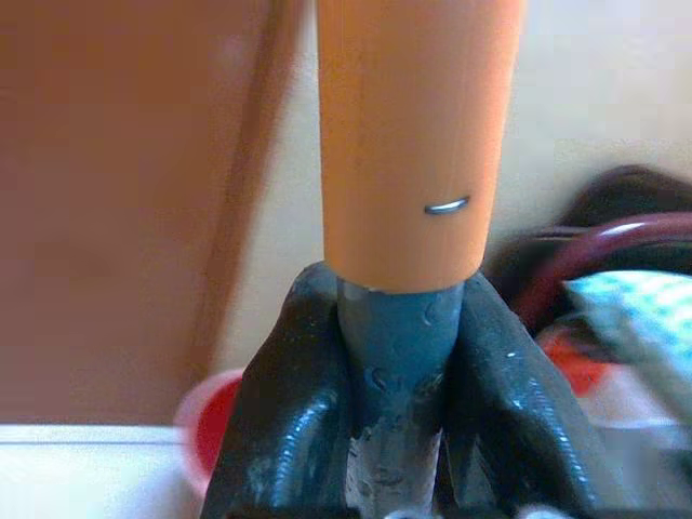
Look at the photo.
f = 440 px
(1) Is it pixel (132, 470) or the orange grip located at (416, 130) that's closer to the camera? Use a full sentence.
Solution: Checking pixel (132, 470) against the orange grip located at (416, 130), the one with less depth is the orange grip located at (416, 130).
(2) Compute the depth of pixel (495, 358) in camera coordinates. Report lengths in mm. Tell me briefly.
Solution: Along the camera's viewing axis, pixel (495, 358) is 62 millimetres out.
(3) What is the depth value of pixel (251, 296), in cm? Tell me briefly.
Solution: The depth of pixel (251, 296) is 75.0 centimetres.
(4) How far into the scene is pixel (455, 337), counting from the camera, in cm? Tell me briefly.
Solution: The range from the camera to pixel (455, 337) is 6.8 centimetres.
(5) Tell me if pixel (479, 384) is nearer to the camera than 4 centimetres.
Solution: No
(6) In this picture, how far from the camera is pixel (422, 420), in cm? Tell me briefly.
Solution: In camera coordinates, pixel (422, 420) has a depth of 7.3 centimetres.
